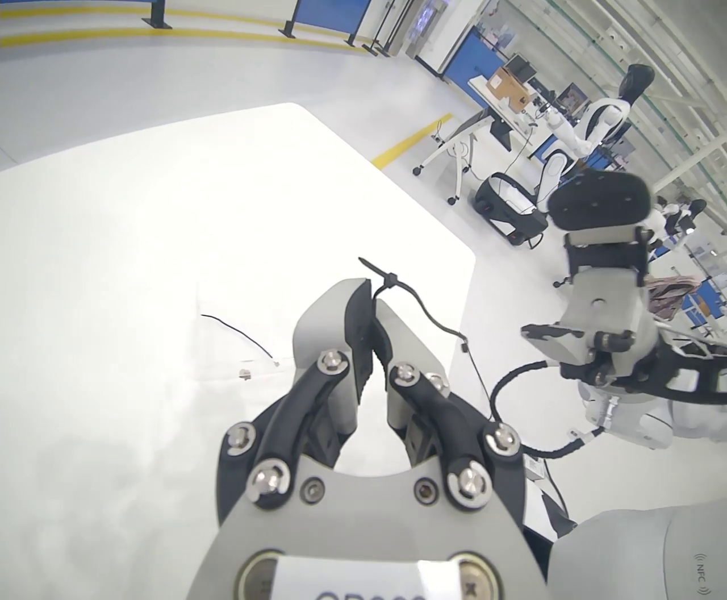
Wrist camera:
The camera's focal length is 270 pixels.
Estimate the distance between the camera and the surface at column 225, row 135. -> It's roughly 45.6 cm from the lens.
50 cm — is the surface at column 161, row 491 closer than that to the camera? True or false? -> True
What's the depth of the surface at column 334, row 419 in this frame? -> It's 9.0 cm away.
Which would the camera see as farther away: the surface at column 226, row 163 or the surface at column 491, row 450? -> The surface at column 226, row 163 lies farther out.
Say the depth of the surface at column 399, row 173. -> About 221.9 cm.
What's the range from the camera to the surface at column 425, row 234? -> Its depth is about 62.3 cm.
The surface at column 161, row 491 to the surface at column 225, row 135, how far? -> Looks like 51.2 cm.
